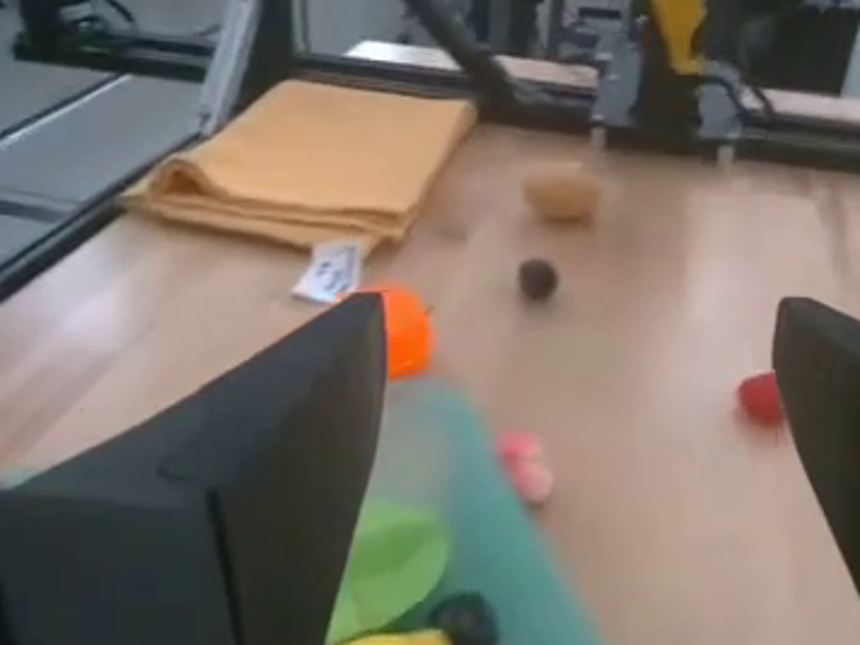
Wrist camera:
would 0.5 metres of forward travel leave the gripper short of the orange ball at pixel 411,336
Reply YES or NO.
NO
Which way is the orange ball at pixel 411,336, left or right of the gripper jaws?
left
